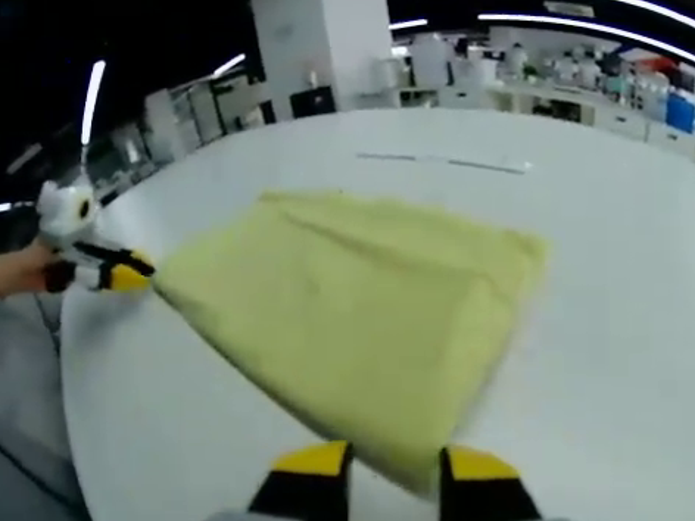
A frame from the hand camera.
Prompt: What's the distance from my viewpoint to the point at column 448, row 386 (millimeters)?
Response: 134

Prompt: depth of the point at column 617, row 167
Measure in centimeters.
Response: 36.2

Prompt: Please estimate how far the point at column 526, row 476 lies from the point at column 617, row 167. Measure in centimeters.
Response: 53.7

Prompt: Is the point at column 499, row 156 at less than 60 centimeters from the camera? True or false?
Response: True.

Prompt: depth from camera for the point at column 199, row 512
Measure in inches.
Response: 4.2

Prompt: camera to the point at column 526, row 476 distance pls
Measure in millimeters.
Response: 88

